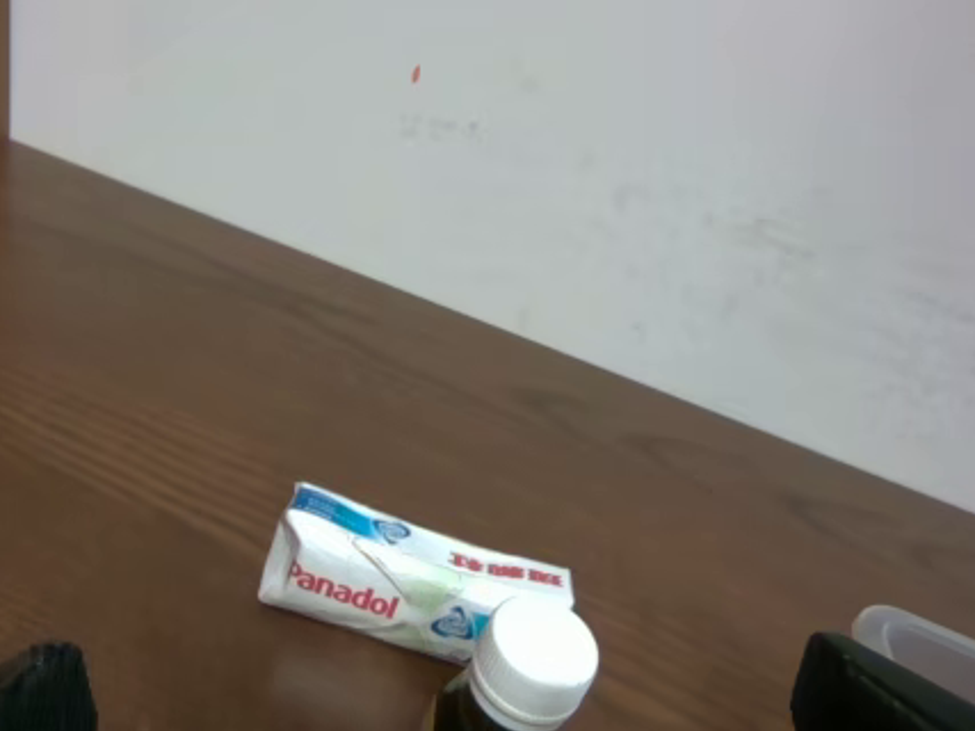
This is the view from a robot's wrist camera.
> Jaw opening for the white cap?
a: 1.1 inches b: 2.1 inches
a
